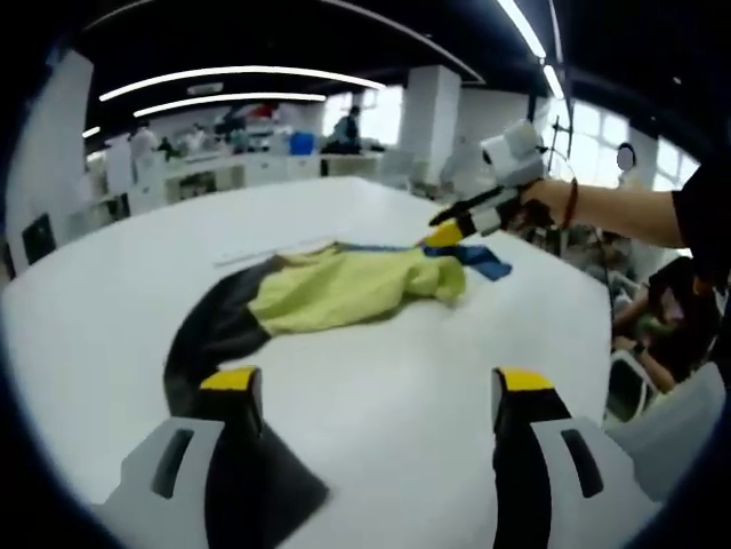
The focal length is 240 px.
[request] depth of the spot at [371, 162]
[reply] approximately 271.7 centimeters
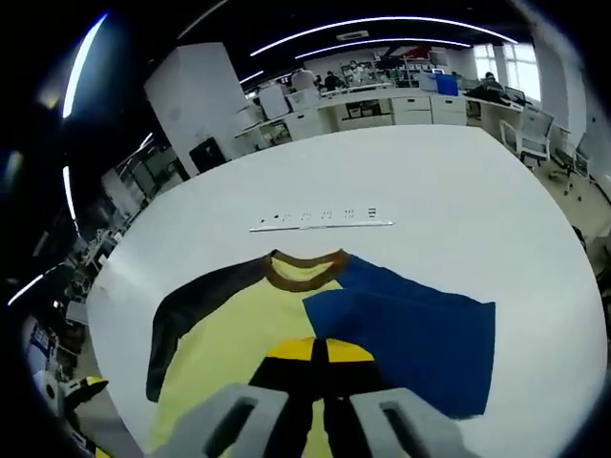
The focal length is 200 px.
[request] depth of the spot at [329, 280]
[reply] approximately 26.7 centimeters
